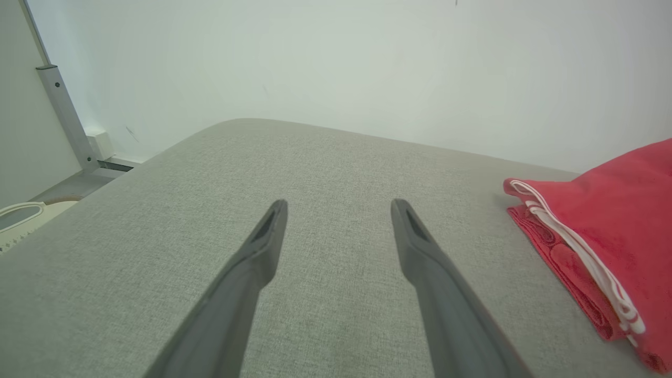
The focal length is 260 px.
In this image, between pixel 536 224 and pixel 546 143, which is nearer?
pixel 536 224

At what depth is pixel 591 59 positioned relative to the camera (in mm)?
487

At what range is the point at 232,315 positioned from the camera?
0.063 meters

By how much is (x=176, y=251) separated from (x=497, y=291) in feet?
0.906

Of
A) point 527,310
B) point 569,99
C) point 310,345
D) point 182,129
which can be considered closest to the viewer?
point 310,345

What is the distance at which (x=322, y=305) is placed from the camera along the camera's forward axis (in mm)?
192

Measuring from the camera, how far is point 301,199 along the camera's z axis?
28.0 cm

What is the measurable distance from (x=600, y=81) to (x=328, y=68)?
0.584 meters

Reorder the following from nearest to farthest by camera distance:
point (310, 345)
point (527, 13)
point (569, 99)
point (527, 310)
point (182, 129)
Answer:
point (310, 345), point (527, 310), point (527, 13), point (569, 99), point (182, 129)

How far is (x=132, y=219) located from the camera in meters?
0.247

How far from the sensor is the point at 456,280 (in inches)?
2.74

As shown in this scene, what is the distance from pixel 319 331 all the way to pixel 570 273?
22.9 cm

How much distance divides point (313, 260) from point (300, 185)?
110 mm

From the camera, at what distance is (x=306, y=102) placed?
0.632m

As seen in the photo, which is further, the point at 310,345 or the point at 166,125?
the point at 166,125

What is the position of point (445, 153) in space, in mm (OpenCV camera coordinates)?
(185, -79, 426)

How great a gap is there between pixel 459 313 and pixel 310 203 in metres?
0.222

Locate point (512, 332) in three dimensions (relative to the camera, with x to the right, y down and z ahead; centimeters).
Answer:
(13.1, 9.8, 18.4)

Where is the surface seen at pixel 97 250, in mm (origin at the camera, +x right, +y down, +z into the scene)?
(-211, 44, 216)

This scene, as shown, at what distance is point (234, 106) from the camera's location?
0.666m

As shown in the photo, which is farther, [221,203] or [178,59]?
[178,59]

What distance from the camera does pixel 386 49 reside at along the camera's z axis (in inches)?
21.47

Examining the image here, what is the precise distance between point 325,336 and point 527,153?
67.0 centimetres
